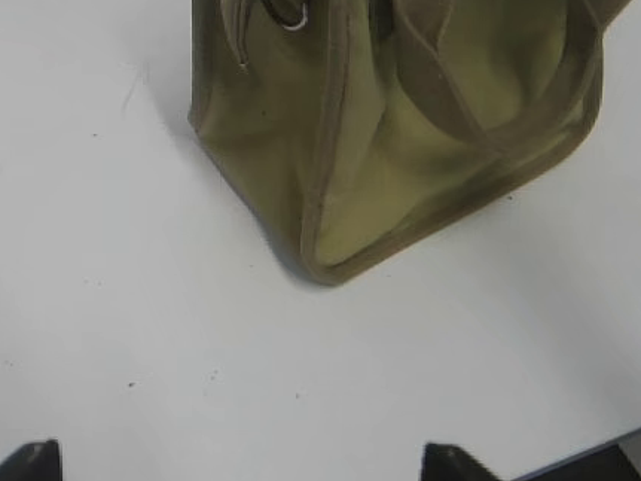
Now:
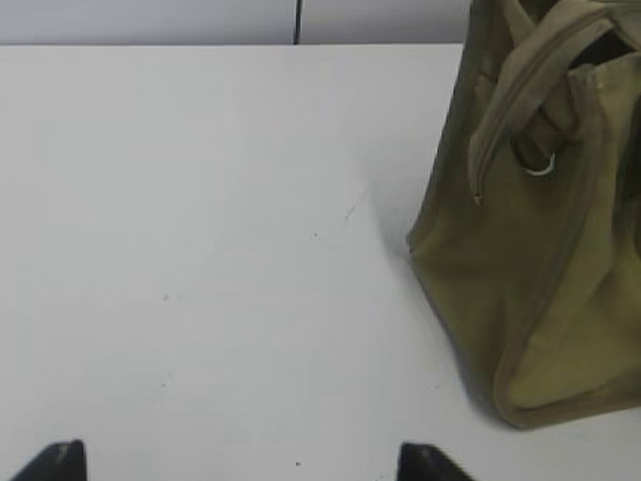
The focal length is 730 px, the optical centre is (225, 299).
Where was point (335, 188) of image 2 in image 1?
[103, 79]
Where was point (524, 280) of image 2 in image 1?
[307, 141]
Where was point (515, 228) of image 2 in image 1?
[287, 89]
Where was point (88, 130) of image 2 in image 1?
out of view
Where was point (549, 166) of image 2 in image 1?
[303, 18]
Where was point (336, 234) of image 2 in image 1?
[116, 130]
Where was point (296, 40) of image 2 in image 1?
out of view
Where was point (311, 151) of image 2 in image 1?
[67, 42]
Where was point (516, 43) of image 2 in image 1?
out of view
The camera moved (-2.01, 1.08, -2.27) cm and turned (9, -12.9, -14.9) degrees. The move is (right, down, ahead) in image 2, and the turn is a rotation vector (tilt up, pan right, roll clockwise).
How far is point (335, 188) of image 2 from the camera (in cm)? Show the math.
Same point in image 1: (103, 79)
Lens distortion: small
With the camera's turn undone = (103, 79) rotated by (-9, 12.9, 14.9) degrees = (312, 197)
Parallax in x = 312 − 335 = -23 px
Pixels from centre = 312 − 225 = 87 px
Depth = (focal length × move right − pixels from centre × move ahead) ÷ parallax = (730 × (-2.01) − 87 × (-2.27)) ÷ (-23) = (-1467.3 − (-197.49)) ÷ (-23) = -1269.81 ÷ (-23) = 55.2 cm
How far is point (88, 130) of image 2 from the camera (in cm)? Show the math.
Same point in image 1: out of view, so can't triangulate
Estimated depth ≈ 60.0 cm
